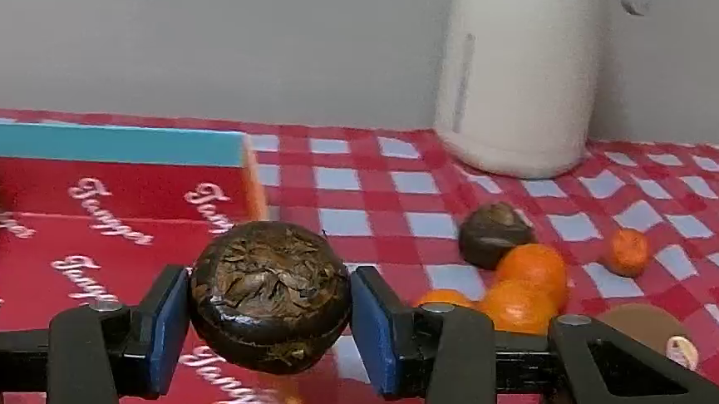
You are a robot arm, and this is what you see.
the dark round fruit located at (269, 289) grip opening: 0.03 metres
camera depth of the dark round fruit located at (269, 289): 0.13 metres
